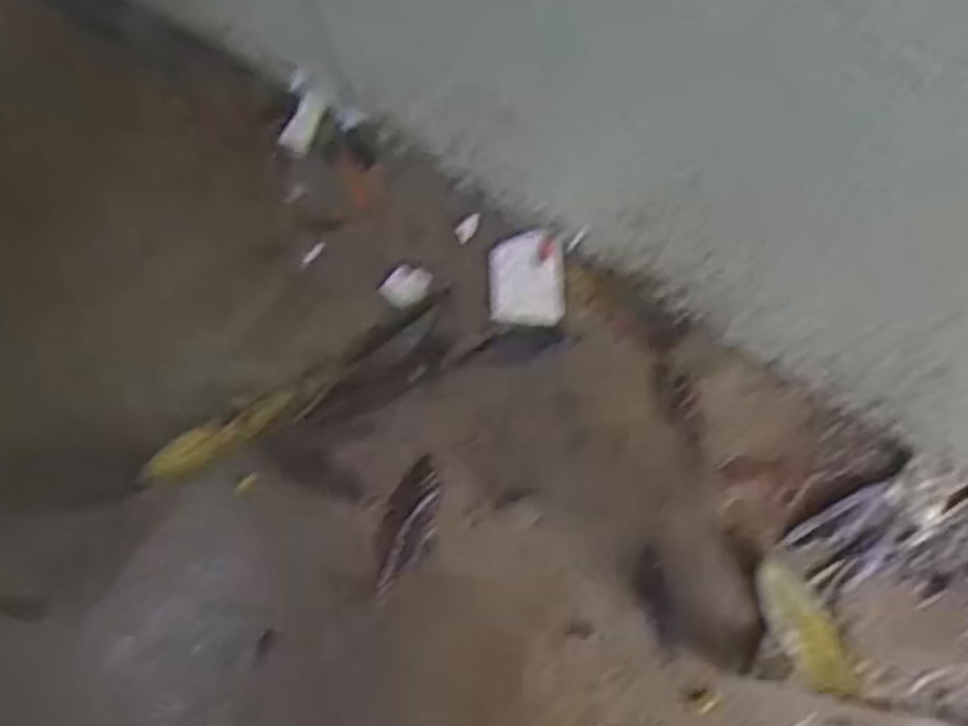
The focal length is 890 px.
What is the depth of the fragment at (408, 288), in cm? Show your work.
Endpoints: (423, 268), (389, 304)
Real size ≈ 4.2 cm
Size in pixels = √((423 - 389)² + (304 - 268)²) = 50 px
Distance from the camera = focal length × real size / size in pixels = 890 × 4.2 / 50 = 74.8 cm
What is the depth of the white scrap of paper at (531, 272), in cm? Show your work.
Endpoints: (531, 229), (531, 326)
Real size ≈ 8.0 cm
Size in pixels = 326 - 229 = 97 px
Distance from the camera = focal length × real size / size in pixels = 890 × 8.0 / 97 = 73.4 cm
